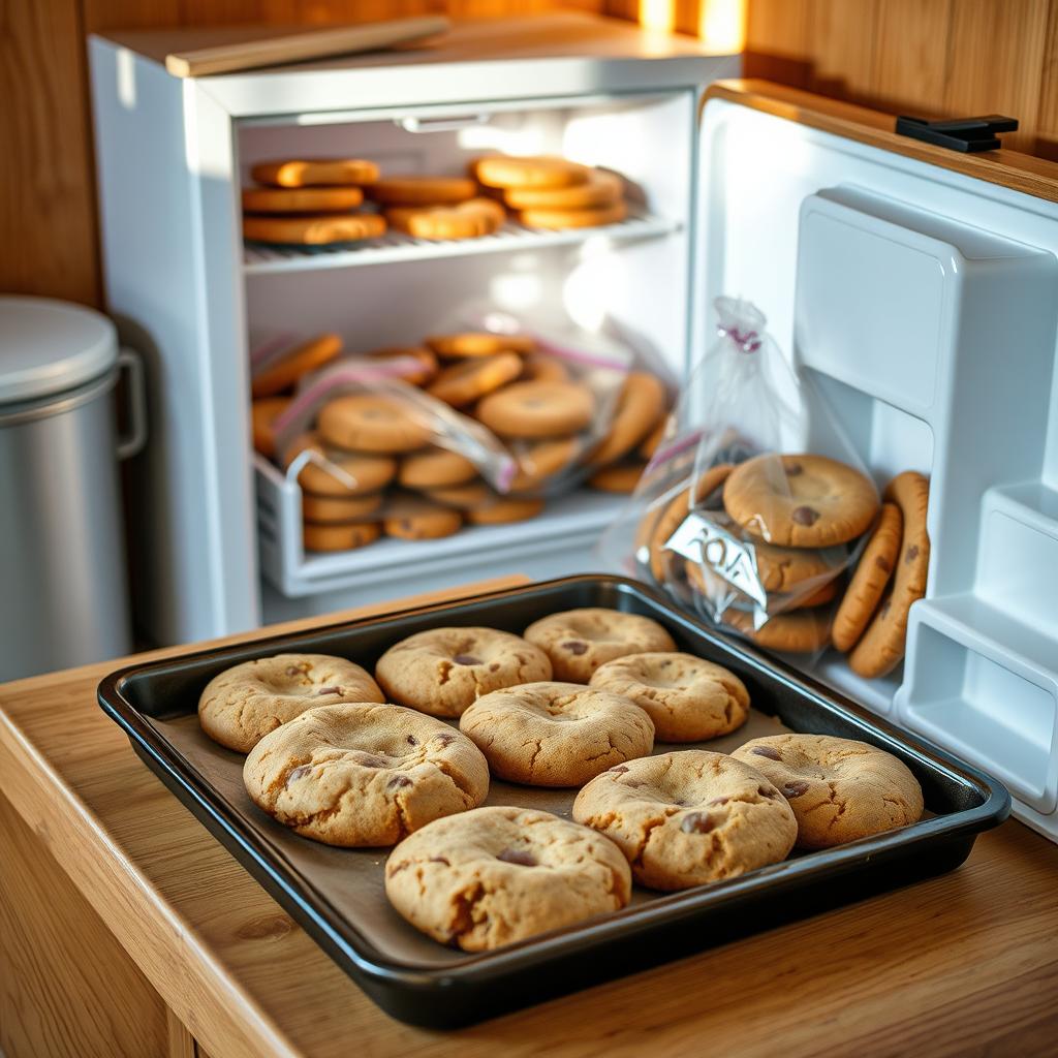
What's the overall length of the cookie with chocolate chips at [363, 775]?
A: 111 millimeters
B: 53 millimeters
A: 111 millimeters
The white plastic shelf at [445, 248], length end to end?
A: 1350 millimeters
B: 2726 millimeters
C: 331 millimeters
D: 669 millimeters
C: 331 millimeters
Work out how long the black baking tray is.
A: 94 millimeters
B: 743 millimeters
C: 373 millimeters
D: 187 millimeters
C: 373 millimeters
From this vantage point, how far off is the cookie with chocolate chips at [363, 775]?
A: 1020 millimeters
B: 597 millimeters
A: 1020 millimeters
